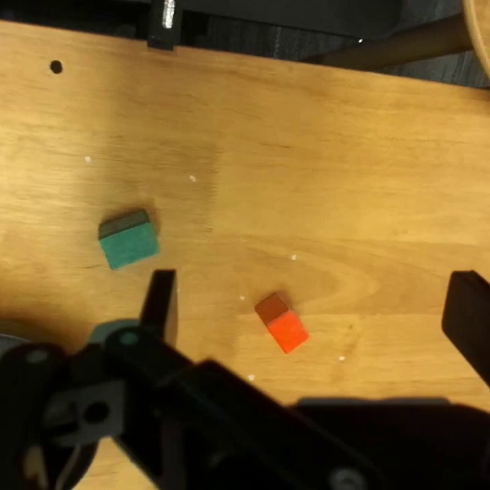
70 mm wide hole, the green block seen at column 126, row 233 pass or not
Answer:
Yes
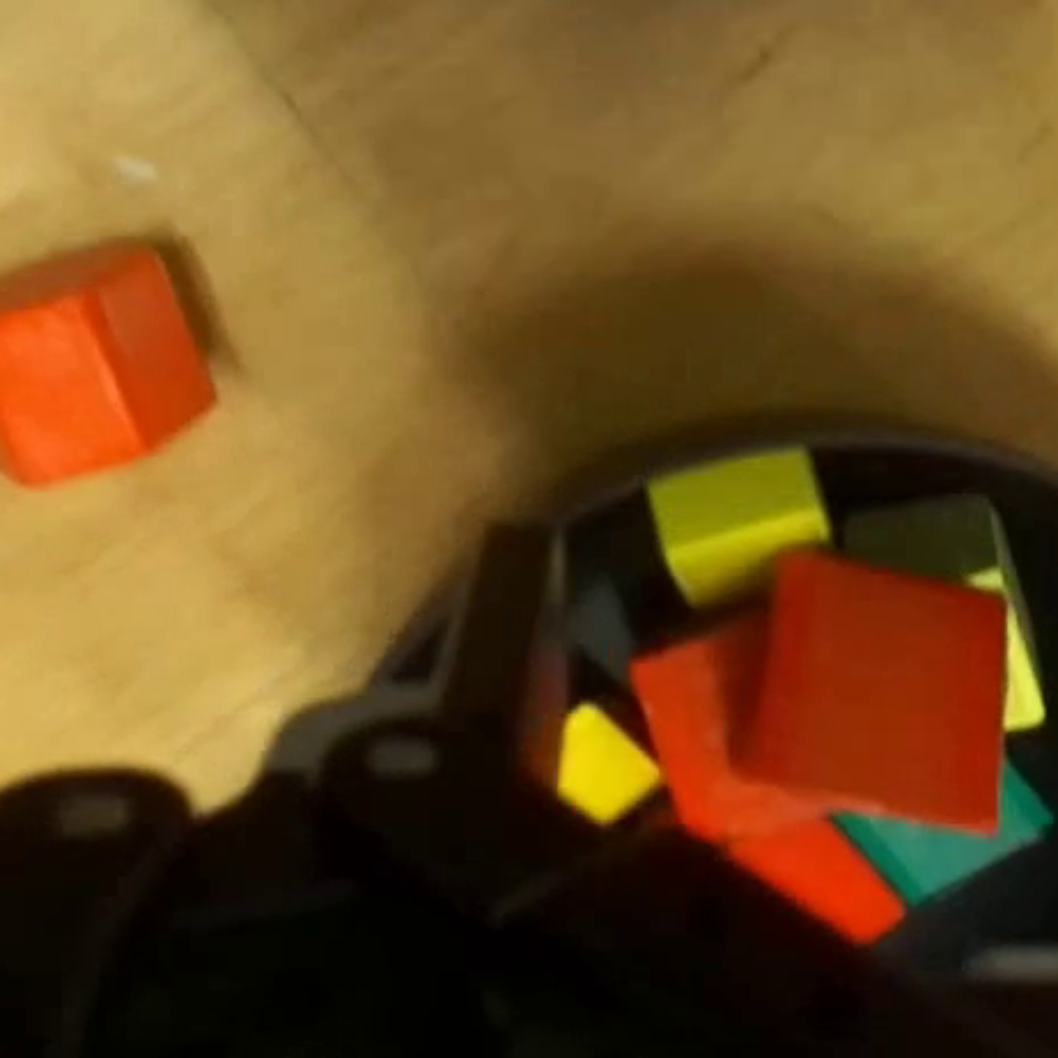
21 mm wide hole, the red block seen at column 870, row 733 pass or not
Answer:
No
